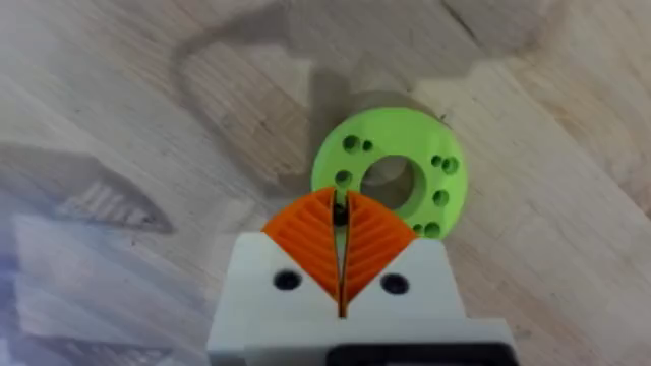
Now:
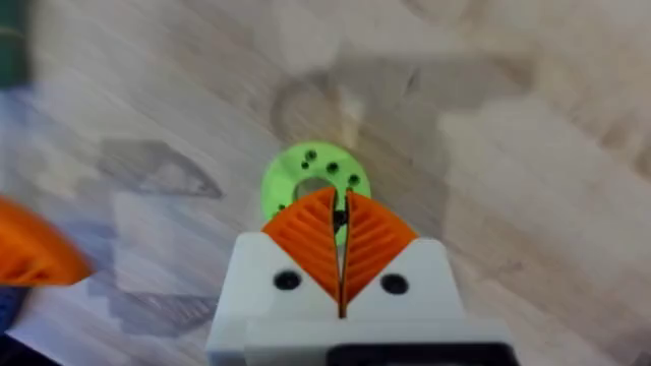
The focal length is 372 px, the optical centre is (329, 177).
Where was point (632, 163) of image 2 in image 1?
out of view
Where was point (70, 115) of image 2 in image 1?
out of view
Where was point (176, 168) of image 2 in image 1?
[109, 191]
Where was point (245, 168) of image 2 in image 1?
[207, 200]
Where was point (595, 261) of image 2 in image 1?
[608, 334]
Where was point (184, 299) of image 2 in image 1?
[116, 347]
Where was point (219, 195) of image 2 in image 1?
[168, 230]
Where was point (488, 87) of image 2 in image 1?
[539, 133]
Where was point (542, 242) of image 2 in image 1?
[557, 311]
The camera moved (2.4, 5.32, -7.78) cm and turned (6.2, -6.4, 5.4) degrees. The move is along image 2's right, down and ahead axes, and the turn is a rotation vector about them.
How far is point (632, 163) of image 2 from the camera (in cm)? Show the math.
Match in image 1: out of view, so can't triangulate
Depth by eye ≈ 29.7 cm
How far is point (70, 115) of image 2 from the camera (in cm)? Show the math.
Match in image 1: out of view, so can't triangulate
Depth by eye ≈ 30.8 cm
